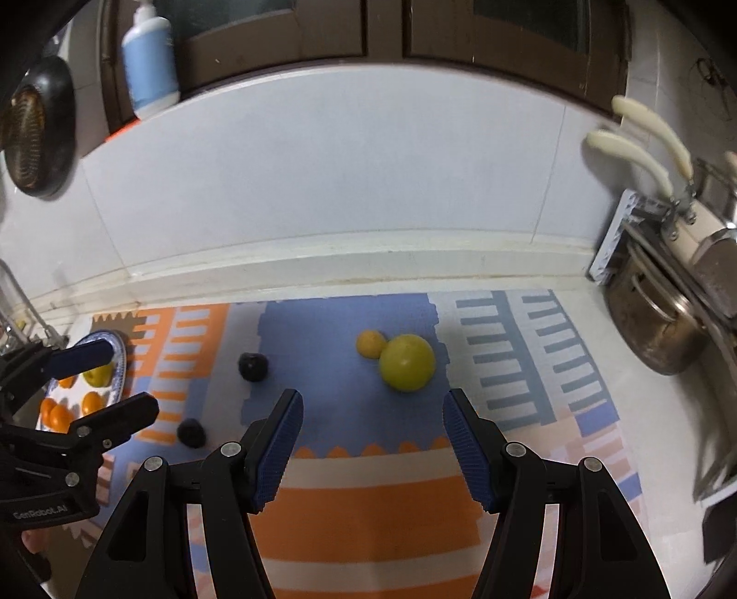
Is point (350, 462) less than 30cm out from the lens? yep
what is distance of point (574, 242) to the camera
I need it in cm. 34cm
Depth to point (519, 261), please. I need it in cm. 34cm
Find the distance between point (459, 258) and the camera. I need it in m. 0.33m
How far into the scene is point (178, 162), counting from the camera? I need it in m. 0.22m
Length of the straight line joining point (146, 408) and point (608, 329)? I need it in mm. 474mm
